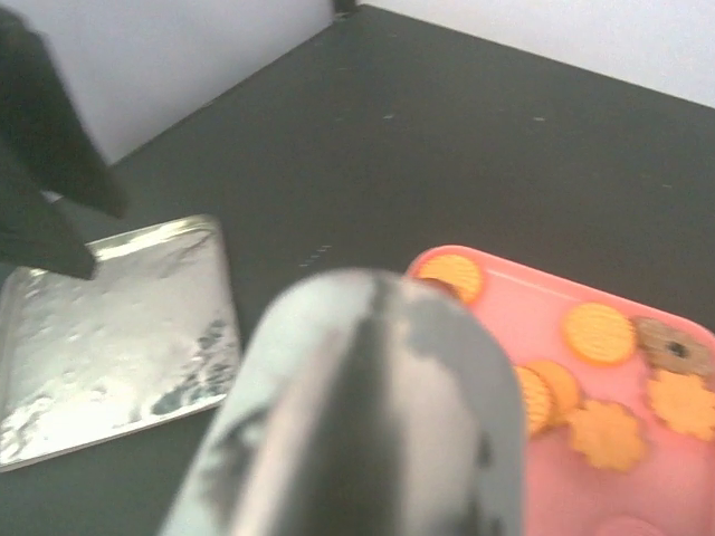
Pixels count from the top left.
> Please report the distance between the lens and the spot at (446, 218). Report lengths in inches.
16.4 in
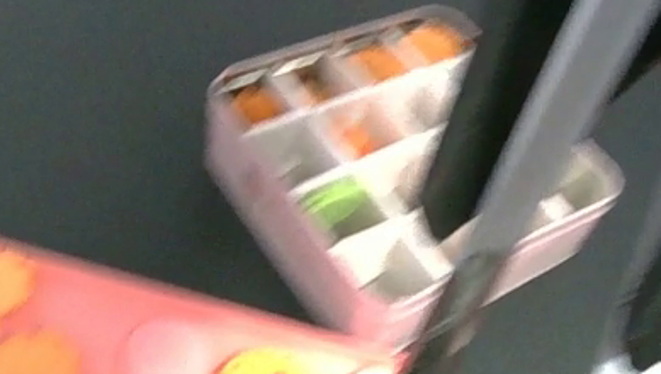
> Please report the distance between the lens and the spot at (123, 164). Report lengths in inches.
17.8 in
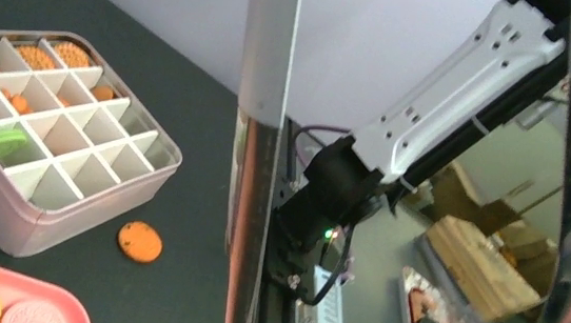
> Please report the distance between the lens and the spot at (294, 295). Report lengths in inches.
19.7 in
